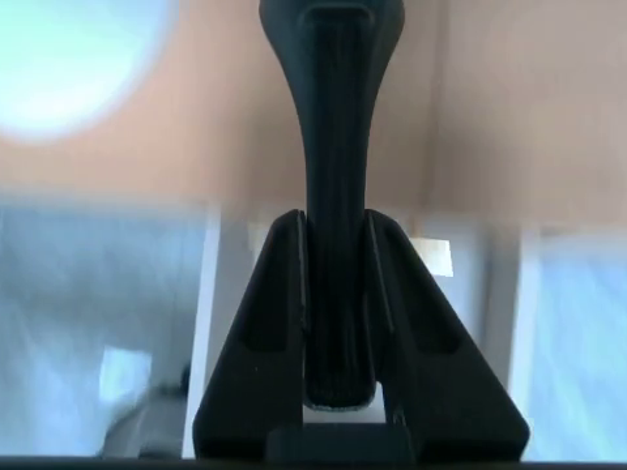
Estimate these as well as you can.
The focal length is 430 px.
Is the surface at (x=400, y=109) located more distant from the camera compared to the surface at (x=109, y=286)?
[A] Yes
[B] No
[B]
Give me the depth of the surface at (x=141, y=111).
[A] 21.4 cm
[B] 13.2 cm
[A]
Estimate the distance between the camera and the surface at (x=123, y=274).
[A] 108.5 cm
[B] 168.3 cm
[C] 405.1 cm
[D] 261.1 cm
[A]
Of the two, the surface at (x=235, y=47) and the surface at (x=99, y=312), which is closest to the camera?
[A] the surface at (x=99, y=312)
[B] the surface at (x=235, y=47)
[B]
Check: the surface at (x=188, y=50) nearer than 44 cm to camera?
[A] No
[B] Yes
[B]
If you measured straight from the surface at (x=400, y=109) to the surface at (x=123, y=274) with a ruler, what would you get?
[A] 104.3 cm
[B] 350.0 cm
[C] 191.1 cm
[A]
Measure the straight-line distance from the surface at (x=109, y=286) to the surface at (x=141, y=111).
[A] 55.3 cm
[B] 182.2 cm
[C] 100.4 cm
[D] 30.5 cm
[C]
